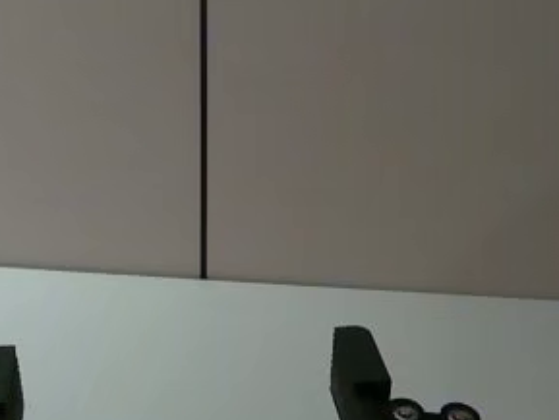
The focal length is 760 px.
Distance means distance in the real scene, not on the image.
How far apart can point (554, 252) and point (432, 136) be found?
0.383ft

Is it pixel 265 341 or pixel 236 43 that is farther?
pixel 265 341

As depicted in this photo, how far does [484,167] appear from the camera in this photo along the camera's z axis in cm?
49.6

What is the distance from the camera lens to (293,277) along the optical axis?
21.47 inches

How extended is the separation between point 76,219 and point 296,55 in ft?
0.631

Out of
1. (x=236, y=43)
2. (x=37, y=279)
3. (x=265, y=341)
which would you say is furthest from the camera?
(x=37, y=279)

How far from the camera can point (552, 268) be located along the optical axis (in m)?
0.535

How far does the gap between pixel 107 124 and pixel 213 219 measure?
3.85 inches

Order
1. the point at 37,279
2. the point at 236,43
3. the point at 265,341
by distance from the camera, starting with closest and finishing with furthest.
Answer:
1. the point at 236,43
2. the point at 265,341
3. the point at 37,279

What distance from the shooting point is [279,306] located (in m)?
0.523

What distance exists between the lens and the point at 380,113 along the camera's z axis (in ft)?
1.571

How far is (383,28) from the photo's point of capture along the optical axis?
0.450 m

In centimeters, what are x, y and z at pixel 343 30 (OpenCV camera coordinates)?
(3.7, -10.6, 45.1)

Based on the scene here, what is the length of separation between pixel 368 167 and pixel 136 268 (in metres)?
0.177

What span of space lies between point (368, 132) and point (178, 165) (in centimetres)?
12.3

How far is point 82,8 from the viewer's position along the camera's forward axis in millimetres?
444

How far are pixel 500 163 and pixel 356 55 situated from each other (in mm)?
114

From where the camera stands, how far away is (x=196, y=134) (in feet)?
1.601

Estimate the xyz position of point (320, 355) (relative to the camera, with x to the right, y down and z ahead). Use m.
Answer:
(0.023, 0.088, 0.488)

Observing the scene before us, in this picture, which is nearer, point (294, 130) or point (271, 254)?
point (294, 130)

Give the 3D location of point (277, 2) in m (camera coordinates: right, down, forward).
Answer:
(-0.001, -0.121, 0.443)

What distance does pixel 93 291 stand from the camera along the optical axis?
52.2cm
